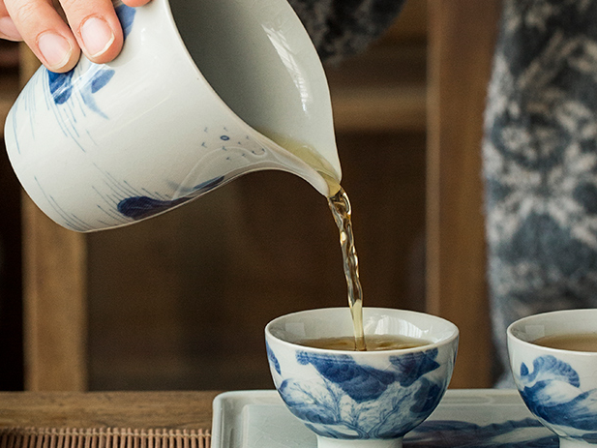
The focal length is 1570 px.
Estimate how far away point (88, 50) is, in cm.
48.2
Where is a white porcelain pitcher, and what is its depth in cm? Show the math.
Position in the image: (179, 98)
Edges: (22, 185), (304, 28)
Apparent span = sqrt((304 - 22)^2 + (185 - 28)^2) = 323 px
Actual span: about 10.3 cm
Depth = focal length * actual span / apparent span = 1570 * 10.3 / 323 = 50.1 cm
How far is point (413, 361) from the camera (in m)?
0.491
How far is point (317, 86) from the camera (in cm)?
52.6
